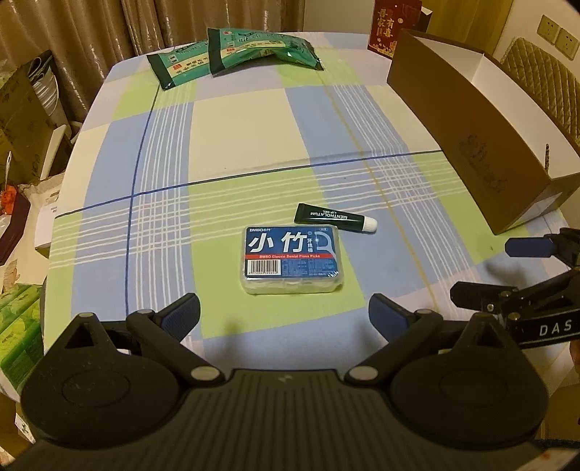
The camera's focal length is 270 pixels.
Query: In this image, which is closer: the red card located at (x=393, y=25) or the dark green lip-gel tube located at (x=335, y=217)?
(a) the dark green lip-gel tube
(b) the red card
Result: (a)
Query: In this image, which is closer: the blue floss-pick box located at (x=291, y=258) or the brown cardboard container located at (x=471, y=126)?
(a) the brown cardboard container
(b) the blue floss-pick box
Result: (b)
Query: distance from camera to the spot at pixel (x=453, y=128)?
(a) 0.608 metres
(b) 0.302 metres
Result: (b)
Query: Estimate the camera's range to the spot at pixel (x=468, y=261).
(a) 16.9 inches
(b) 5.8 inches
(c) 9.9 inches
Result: (c)
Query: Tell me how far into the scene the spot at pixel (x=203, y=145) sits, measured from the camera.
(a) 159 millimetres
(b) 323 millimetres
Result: (b)
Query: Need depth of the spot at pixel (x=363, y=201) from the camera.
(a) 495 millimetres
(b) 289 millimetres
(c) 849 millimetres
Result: (b)
